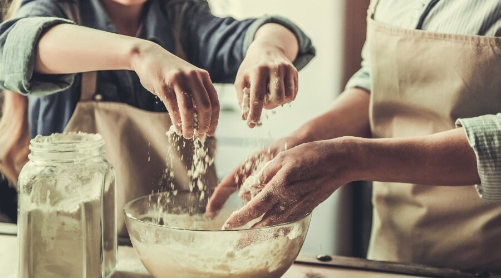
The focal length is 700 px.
Question: Longest visible extent of the glass bowl rim, in inches? Just the number.
Answer: 9.8

Question: From this vantage point, how far off is the glass bowl rim, in inches? Just the number.
Answer: 34.3

